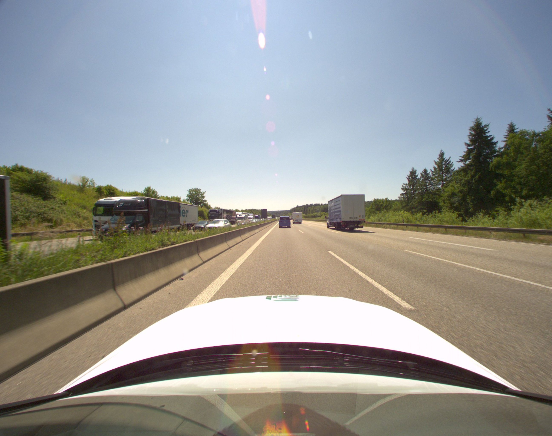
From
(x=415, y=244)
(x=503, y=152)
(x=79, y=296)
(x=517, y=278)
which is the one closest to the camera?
(x=79, y=296)

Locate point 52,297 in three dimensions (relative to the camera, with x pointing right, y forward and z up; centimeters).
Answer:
(-285, 259, -100)

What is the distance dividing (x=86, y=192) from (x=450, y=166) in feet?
313

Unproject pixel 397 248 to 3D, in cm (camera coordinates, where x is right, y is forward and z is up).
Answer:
(577, 1015, -152)

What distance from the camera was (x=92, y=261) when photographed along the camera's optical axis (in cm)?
339

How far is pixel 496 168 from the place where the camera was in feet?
153

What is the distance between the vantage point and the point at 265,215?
44.8 metres

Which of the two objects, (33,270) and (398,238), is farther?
(398,238)

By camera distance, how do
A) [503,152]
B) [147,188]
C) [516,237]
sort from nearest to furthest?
[516,237]
[147,188]
[503,152]

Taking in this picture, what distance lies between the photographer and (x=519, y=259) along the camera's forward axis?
23.6 ft

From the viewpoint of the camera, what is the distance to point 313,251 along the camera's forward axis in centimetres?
925

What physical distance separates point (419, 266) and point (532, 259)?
187 inches

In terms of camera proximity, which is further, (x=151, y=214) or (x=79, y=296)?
(x=151, y=214)

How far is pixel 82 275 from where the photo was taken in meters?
2.99

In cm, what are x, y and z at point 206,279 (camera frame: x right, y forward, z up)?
(-188, 527, -158)

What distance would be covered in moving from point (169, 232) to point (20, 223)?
331 centimetres

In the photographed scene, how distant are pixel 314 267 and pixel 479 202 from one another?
6137 cm

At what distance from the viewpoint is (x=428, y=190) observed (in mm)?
71017

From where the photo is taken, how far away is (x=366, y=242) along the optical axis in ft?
41.6

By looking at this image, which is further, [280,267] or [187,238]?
[187,238]

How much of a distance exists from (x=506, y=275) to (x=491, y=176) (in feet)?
198

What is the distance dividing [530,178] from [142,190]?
2977 inches

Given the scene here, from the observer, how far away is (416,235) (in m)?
16.9
